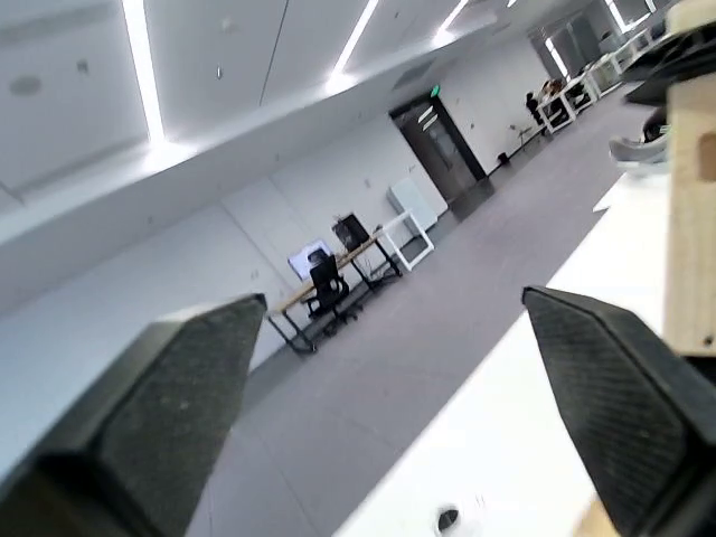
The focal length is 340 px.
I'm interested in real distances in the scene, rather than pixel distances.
| distance from the point at (112, 467) to the point at (445, 421) | 50.2 centimetres. |
| distance from the point at (566, 415) to the point at (137, 347) | 9.2 centimetres. |
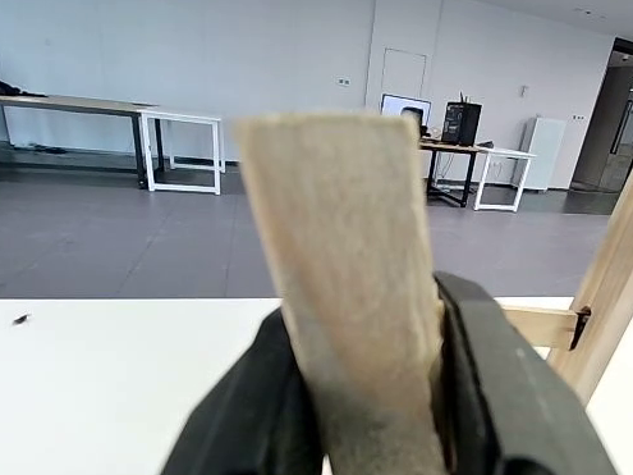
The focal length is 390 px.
| distance from the point at (349, 403) to the point at (381, 352) | 1.1 centimetres. |
| distance from the point at (376, 314) to the point at (407, 462) | 2.9 centimetres. |
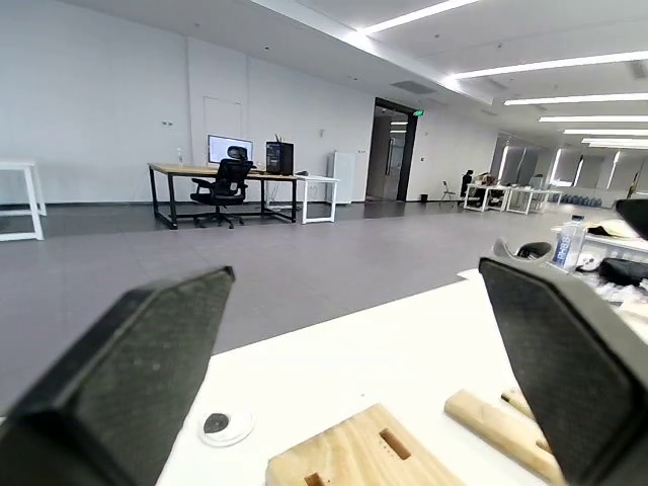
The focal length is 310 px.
| distance from the point at (514, 370) to the point at (221, 410) | 37.8 centimetres. |
| distance from the point at (194, 332) to the point at (512, 278) | 8.1 centimetres. |
